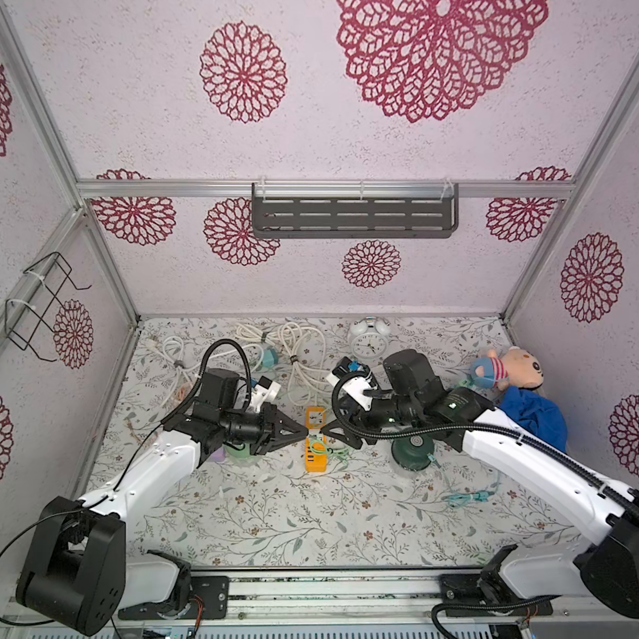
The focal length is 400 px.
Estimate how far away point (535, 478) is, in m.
0.482
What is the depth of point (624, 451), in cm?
84.4
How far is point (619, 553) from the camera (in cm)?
40.7
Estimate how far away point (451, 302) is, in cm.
125.5
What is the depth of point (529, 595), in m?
0.614
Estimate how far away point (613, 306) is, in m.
0.874
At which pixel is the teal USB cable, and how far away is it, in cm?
(456, 499), 86.8 cm
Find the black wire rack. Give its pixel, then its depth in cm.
(34, 320), 77.5 cm
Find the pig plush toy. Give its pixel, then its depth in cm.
(518, 369), 101.4 cm
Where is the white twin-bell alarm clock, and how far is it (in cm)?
(368, 341), 107.6 cm
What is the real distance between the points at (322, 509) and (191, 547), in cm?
28.3
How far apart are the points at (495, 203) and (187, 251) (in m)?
0.821
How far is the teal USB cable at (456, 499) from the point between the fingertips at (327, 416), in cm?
36.9
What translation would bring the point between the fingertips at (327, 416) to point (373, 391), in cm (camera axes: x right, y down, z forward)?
7.1, -5.6, -9.4
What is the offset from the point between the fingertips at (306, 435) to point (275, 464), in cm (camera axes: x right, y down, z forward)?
-7.3, 10.1, 16.2
